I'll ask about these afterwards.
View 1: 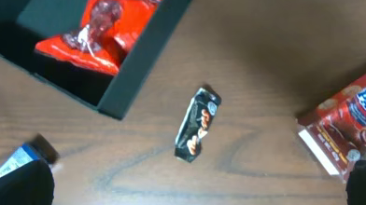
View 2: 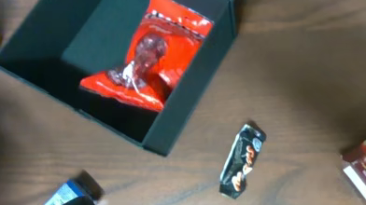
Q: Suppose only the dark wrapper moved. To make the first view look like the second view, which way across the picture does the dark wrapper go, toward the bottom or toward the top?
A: Toward the bottom
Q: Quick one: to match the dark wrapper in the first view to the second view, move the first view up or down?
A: Down
